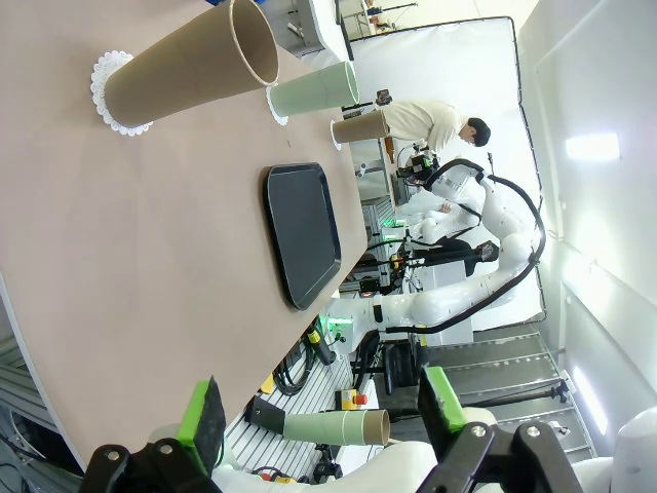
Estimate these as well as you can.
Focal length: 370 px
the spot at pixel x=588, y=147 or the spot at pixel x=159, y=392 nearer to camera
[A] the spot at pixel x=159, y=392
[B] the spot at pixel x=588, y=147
[A] the spot at pixel x=159, y=392
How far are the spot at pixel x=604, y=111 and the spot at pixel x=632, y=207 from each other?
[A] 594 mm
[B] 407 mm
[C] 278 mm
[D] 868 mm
[D] 868 mm
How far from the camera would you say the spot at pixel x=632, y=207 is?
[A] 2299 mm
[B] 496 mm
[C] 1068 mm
[A] 2299 mm
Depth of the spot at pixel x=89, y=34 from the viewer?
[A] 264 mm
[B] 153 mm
[A] 264 mm
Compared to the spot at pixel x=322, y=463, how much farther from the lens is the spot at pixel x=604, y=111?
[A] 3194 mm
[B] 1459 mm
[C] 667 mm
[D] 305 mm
[B] 1459 mm
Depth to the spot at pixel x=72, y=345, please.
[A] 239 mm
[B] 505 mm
[A] 239 mm
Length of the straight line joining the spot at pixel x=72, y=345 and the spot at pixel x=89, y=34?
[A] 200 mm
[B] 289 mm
[B] 289 mm
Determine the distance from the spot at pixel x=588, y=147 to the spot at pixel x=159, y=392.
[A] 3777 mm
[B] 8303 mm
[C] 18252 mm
[A] 3777 mm
